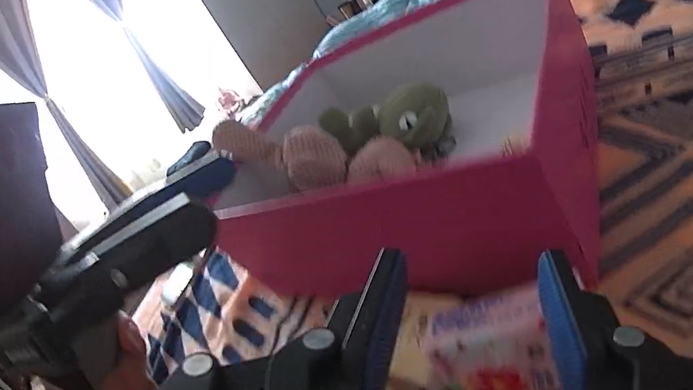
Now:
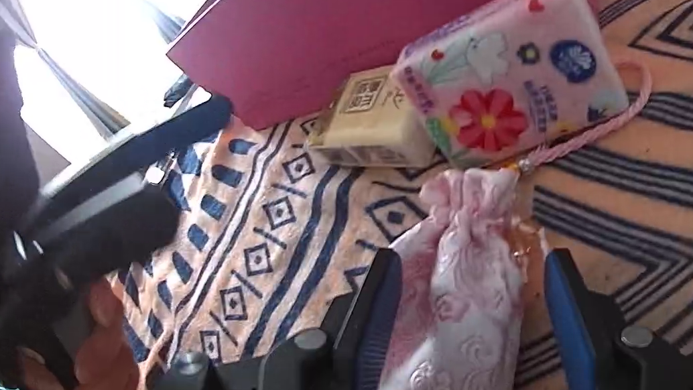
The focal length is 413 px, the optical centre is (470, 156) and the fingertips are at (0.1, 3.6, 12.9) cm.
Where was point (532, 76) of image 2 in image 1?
[536, 363]
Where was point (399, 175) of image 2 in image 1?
out of view
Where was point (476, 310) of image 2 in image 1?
out of view
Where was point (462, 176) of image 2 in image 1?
out of view
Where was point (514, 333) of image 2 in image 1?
out of view
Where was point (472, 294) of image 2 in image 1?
out of view
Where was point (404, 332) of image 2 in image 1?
out of view
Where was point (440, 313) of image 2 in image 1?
out of view
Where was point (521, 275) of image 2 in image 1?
out of view
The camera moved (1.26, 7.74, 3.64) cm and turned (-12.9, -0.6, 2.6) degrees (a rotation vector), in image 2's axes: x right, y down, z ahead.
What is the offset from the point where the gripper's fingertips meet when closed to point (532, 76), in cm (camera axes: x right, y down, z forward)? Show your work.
Match in image 1: (536, 363)
Lens distortion: too large to triangulate
Estimated depth ≈ 13.8 cm
Right of the camera = (x - centre x) * depth / focal length = (532 - 470) * 13.8 / 413 = 2.1 cm
Down from the camera = (y - centre y) * depth / focal length = (76 - 156) * 13.8 / 413 = -2.7 cm
From the fingertips = (right, down, depth) - fingertips = (2.1, -2.7, 13.8) - (0.1, 3.6, 12.9) = (2.0, -6.3, 0.9) cm
Between the fingers? no
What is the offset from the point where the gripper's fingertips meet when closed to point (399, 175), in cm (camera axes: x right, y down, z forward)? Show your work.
Match in image 1: out of view, so can't triangulate
Estimated depth ≈ 19.6 cm
Right of the camera = (x - centre x) * depth / focal length = (399 - 470) * 19.6 / 413 = -3.4 cm
Down from the camera = (y - centre y) * depth / focal length = (175 - 156) * 19.6 / 413 = 0.9 cm
From the fingertips = (right, down, depth) - fingertips = (-3.4, 0.9, 19.6) - (0.1, 3.6, 12.9) = (-3.5, -2.7, 6.7) cm
Between the fingers? no
